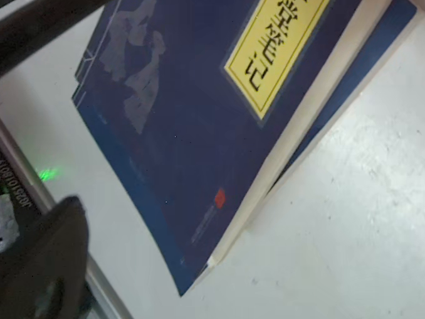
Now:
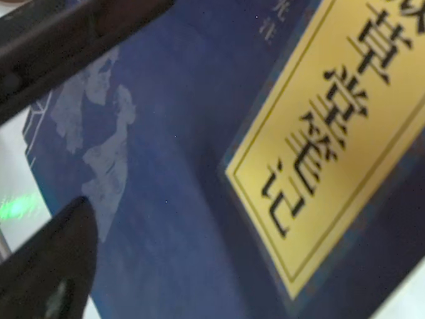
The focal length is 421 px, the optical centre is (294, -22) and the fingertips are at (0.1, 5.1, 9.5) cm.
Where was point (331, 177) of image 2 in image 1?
[281, 52]
